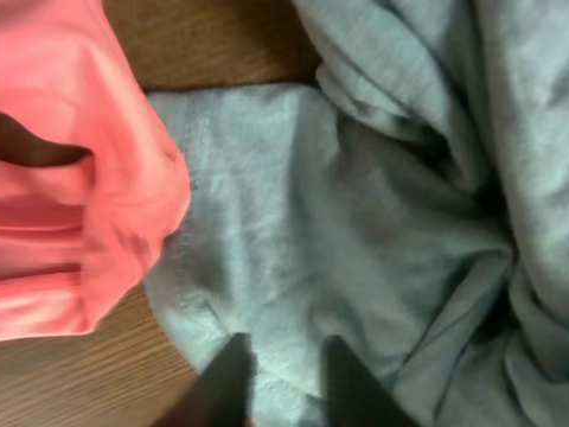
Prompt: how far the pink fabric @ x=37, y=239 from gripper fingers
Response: Approximately 8.2 cm.

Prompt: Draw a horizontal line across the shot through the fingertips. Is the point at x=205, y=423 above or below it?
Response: Below.

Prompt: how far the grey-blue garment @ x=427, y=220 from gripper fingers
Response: Approximately 5.9 cm.

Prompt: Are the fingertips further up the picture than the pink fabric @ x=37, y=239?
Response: No.

